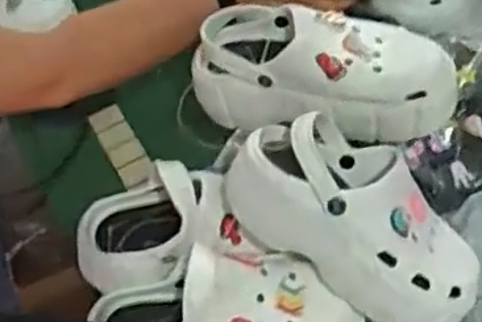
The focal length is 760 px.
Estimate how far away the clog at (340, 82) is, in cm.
74.2
